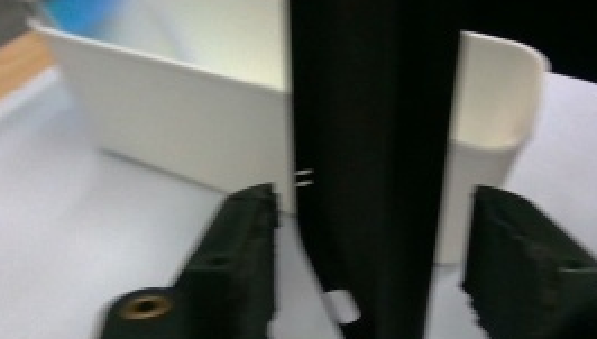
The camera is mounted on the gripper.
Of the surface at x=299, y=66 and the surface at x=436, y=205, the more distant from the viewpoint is the surface at x=299, y=66.
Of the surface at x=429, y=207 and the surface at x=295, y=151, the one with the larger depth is the surface at x=295, y=151.
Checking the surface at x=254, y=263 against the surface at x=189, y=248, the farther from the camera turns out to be the surface at x=189, y=248.
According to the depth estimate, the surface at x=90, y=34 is 309 millimeters from the camera.
